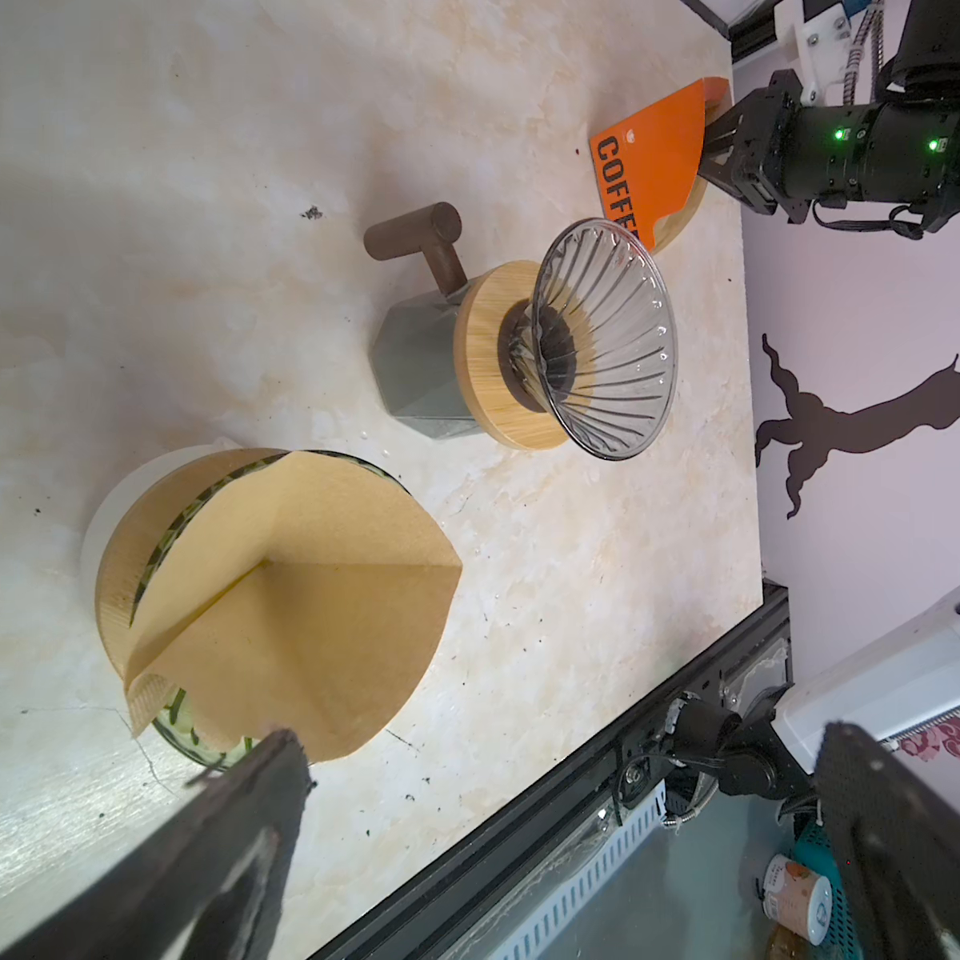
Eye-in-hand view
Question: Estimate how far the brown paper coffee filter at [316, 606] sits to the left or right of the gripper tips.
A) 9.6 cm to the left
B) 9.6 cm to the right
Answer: A

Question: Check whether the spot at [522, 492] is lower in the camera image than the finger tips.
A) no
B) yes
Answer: A

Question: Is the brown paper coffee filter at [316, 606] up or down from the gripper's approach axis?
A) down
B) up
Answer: A

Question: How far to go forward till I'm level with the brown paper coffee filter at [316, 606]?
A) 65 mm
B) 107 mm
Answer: B

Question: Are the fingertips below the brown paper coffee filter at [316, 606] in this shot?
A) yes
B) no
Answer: A

